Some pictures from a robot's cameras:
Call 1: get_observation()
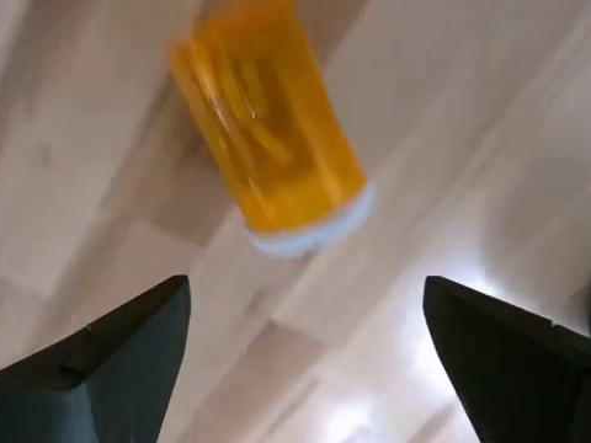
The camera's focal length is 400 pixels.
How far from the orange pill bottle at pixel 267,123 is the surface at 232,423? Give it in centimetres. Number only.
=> 17
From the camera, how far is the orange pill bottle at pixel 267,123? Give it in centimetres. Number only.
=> 12
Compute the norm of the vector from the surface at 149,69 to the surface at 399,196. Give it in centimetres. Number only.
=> 11
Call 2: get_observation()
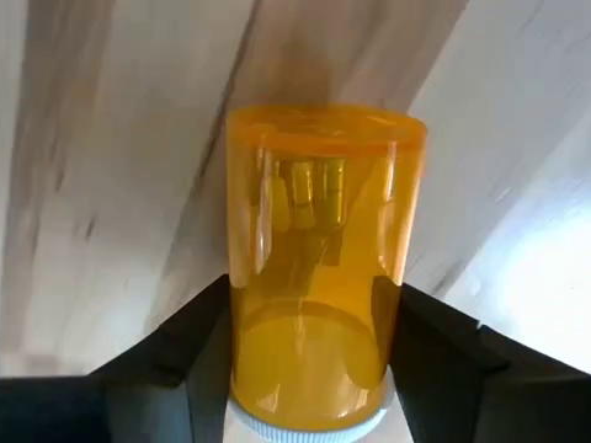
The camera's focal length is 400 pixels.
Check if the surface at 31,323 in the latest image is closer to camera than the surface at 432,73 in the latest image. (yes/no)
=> no
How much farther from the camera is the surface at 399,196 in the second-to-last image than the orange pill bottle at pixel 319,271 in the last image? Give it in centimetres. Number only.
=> 9
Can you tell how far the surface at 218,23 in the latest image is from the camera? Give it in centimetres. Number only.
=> 9
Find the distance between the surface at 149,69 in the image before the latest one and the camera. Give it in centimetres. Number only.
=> 13
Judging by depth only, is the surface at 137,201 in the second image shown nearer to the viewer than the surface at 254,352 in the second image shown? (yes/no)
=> no
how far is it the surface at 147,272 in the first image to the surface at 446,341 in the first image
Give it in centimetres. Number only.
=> 12
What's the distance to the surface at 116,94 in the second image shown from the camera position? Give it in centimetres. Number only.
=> 9
